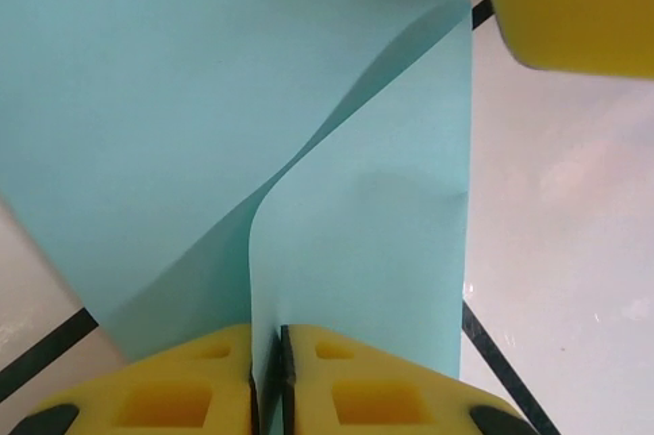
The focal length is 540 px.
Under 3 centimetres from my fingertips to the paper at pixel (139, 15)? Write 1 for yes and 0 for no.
0
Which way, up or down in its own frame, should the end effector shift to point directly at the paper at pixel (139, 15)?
up
